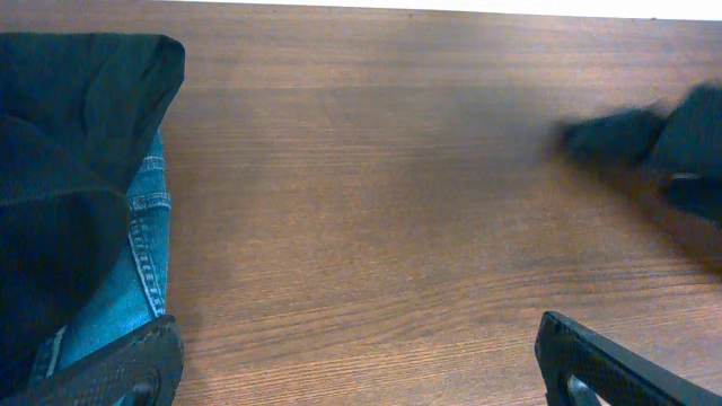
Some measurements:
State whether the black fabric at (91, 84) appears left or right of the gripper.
left
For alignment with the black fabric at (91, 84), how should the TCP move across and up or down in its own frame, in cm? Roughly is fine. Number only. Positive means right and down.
[-20, -3]
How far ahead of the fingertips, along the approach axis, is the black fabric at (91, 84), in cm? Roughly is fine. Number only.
21
